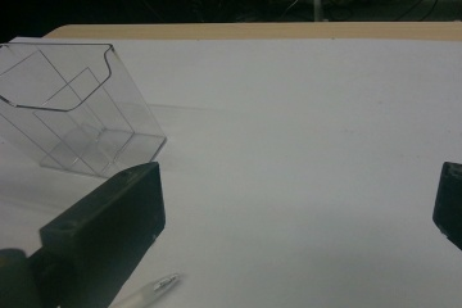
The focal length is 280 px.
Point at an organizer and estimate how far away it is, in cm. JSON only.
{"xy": [78, 121], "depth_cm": 19.2}
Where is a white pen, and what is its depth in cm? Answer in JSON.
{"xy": [146, 291], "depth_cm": 18.4}
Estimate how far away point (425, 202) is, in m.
0.197
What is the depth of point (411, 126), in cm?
24.5
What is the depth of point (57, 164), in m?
0.263
